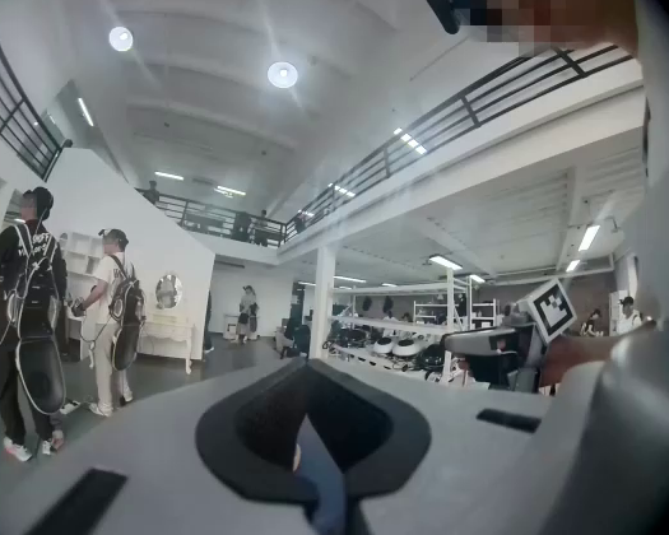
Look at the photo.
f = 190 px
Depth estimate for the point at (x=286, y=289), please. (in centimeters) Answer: Looks like 607 cm.
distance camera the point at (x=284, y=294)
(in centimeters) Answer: That's 603 cm.
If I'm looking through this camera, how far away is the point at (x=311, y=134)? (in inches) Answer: Looks like 184 in.
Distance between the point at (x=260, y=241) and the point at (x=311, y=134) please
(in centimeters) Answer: Straight line: 338 cm.
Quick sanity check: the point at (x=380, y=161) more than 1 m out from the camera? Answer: Yes.
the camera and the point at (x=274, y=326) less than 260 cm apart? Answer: No.
